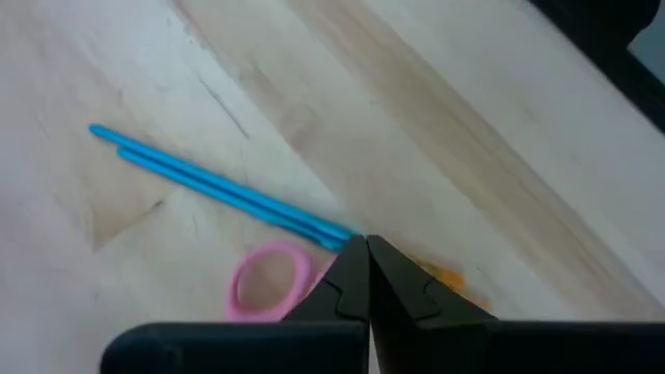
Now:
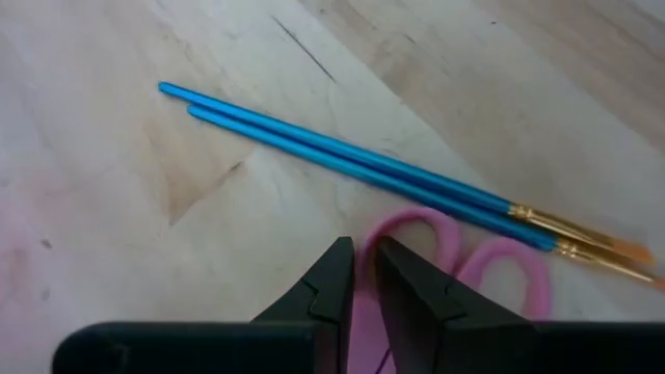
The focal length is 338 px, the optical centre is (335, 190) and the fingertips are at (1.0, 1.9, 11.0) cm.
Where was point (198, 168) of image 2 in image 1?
[123, 204]
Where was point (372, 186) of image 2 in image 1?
[273, 225]
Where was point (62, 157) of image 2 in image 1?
out of view
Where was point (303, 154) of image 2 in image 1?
[218, 197]
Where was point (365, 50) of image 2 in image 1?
[275, 115]
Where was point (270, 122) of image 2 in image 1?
[191, 168]
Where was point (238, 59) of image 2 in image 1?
[166, 110]
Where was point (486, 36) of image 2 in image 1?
[366, 112]
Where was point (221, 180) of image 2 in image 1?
[145, 214]
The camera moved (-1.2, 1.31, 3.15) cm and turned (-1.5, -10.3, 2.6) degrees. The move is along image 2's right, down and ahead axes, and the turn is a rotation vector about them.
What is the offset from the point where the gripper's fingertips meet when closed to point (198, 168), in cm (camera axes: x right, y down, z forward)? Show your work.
Same point in image 1: (123, 204)
Lens distortion: small
Without the rotation = (123, 204) rotated by (1.5, 10.3, -2.6) degrees = (201, 202)
Parallax in y = 202 - 168 = 34 px
Pixels from centre = 202 - 190 = 12 px
Depth = (focal length · move down - pixels from centre · move ahead) / parallax = (338 · 1.31 - 12 · 3.15) / 34 = (442.78 - 37.8) / 34 = 404.98 / 34 = 11.9 cm
Right of the camera = (x - centre x) · depth / focal length = (198 - 335) · 11.9 / 338 = -4.8 cm
Down from the camera = (y - centre y) · depth / focal length = (168 - 190) · 11.9 / 338 = -0.8 cm
From the fingertips = (right, down, depth) - fingertips = (-4.8, -0.8, 11.9) - (1.0, 1.9, 11.0) = (-5.8, -2.7, 0.9) cm
Between the fingers? no
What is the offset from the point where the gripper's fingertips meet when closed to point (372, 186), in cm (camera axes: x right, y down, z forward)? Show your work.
Same point in image 1: (273, 225)
Lens distortion: small
Without the rotation = (273, 225) rotated by (1.5, 10.3, -2.6) degrees = (336, 217)
Parallax in x = 336 - 372 = -36 px
Pixels from centre = 336 - 335 = 1 px
Depth = (focal length · move right - pixels from centre · move ahead) / parallax = (338 · (-1.2) - 1 · 3.15) / (-36) = (-405.6 - 3.15) / (-36) = -408.75 / (-36) = 11.4 cm
Right of the camera = (x - centre x) · depth / focal length = (372 - 335) · 11.4 / 338 = 1.2 cm
Down from the camera = (y - centre y) · depth / focal length = (186 - 190) · 11.4 / 338 = -0.1 cm
From the fingertips = (right, down, depth) - fingertips = (1.2, -0.1, 11.4) - (1.0, 1.9, 11.0) = (0.2, -2.0, 0.4) cm
Between the fingers? maybe
